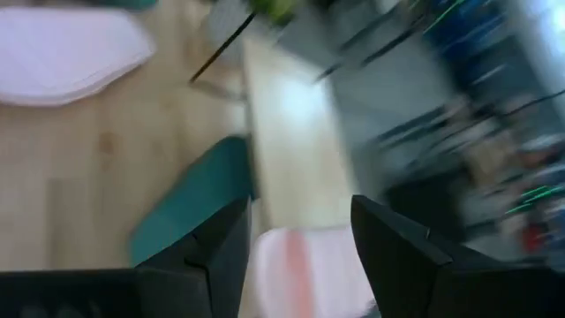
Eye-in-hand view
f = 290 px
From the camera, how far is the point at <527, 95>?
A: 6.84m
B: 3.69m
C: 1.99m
B

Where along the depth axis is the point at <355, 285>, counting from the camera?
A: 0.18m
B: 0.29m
B

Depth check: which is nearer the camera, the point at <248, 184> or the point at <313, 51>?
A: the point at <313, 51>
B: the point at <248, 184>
B

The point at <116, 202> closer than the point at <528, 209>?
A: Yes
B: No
A

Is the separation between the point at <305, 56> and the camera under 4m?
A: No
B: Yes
B

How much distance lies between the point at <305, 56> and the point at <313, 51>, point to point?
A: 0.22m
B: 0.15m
A

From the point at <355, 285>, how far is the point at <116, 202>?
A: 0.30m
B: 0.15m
A

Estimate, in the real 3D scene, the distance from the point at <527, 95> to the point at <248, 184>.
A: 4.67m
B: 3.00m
A

